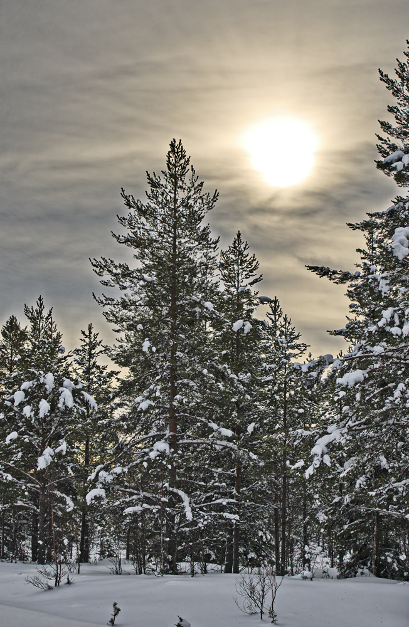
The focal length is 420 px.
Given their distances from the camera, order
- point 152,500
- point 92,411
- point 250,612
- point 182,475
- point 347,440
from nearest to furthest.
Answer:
point 250,612 → point 347,440 → point 152,500 → point 182,475 → point 92,411

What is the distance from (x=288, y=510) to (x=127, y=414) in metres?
13.3

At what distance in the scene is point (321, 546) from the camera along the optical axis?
125ft

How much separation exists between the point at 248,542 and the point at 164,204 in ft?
44.2

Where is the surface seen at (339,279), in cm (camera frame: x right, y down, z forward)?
(341, -86, 1066)

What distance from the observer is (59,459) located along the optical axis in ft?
56.3

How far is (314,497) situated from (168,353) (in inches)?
574

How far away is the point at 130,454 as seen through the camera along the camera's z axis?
47.4ft

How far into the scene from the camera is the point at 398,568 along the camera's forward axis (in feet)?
51.9

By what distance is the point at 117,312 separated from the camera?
1542 cm

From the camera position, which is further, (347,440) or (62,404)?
(62,404)

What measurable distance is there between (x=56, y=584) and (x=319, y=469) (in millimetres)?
6807

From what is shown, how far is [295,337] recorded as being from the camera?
1827 cm

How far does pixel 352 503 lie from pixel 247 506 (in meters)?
4.14

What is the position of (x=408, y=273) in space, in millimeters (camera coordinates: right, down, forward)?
(4711, -922, 9781)

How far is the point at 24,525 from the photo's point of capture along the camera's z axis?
2638 centimetres

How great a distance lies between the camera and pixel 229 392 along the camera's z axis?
14.6 metres

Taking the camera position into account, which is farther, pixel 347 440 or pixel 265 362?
pixel 265 362

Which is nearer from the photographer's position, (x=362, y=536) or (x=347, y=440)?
(x=347, y=440)

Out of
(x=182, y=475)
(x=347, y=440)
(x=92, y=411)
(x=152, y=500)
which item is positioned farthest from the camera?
(x=92, y=411)

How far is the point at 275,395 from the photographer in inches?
683

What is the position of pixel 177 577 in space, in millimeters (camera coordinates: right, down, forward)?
(-709, 6851, 10977)

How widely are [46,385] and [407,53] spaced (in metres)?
16.4
